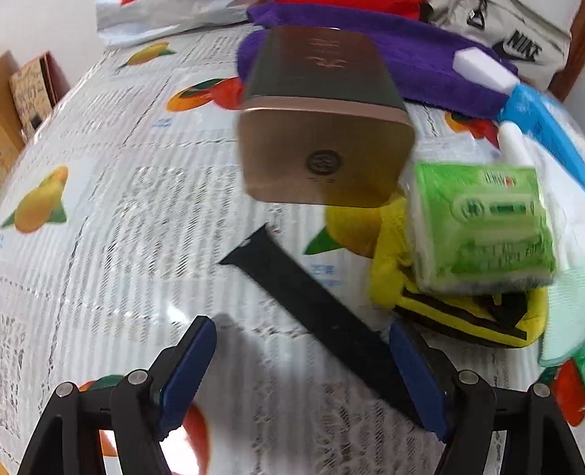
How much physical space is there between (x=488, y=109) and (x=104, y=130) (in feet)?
1.174

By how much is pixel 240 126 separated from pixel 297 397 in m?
0.117

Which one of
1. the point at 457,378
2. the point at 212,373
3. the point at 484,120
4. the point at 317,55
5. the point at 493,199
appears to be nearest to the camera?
the point at 457,378

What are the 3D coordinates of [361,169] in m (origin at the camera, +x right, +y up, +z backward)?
(0.033, 0.033, -0.130)

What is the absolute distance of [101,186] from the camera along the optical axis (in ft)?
0.515

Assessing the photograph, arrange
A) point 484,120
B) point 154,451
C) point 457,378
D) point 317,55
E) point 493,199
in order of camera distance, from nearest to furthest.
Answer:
point 154,451 < point 457,378 < point 493,199 < point 317,55 < point 484,120

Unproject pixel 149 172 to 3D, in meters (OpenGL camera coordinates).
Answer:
(-0.094, 0.043, -0.163)

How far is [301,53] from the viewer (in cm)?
13.0

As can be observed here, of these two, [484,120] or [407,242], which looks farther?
[484,120]

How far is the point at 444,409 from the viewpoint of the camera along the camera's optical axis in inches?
2.27

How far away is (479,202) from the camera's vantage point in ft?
0.291

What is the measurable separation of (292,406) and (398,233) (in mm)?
92

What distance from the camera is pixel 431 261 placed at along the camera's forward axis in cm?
9.4

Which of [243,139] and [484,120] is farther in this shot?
[484,120]

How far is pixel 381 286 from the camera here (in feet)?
0.363

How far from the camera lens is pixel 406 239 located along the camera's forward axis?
119mm

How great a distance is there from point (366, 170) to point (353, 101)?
0.036 metres

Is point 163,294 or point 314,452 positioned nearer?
point 314,452

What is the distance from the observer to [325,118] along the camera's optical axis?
4.19 inches

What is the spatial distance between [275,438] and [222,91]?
24.4 centimetres

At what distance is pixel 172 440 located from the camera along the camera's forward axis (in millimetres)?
90

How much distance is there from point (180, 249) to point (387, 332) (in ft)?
0.361

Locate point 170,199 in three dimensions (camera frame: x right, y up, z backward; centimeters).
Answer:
(-7.2, 2.3, -15.3)
